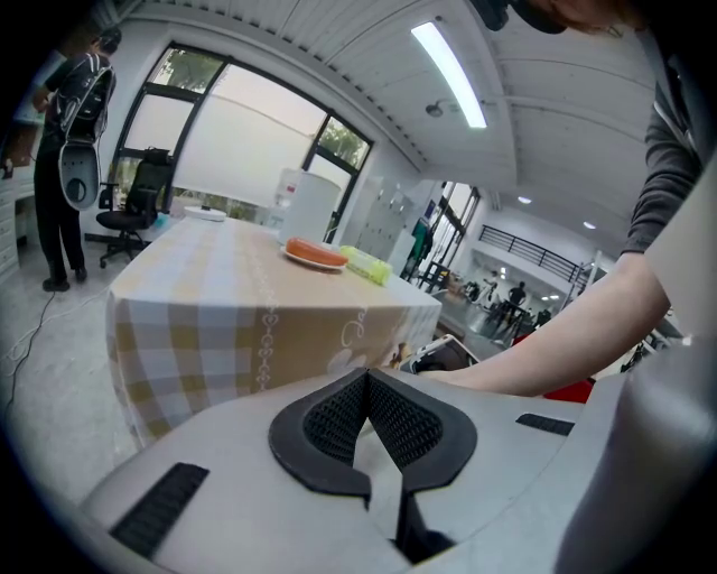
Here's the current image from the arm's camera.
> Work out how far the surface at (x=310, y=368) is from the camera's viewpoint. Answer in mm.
261 millimeters
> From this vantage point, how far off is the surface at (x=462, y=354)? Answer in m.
0.235 meters
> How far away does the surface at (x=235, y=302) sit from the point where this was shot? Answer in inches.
6.1 inches
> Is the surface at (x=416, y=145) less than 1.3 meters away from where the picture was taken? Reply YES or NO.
NO
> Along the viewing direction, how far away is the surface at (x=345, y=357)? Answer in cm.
31.5 centimeters
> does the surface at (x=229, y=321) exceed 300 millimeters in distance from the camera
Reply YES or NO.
NO
